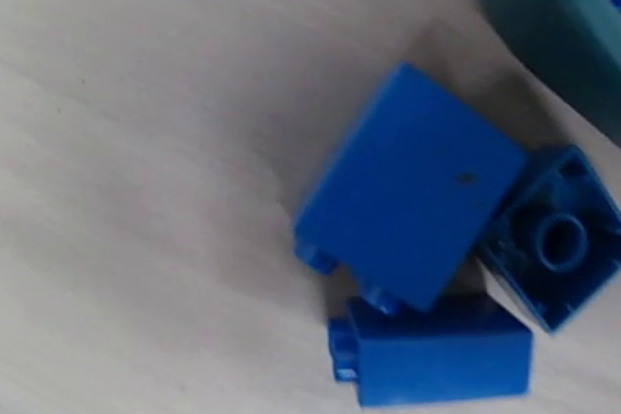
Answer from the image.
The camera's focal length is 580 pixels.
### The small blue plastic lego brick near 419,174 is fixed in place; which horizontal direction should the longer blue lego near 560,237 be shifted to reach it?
Left

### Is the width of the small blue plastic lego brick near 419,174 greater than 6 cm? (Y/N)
N

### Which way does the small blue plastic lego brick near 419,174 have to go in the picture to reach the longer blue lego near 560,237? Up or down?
Down

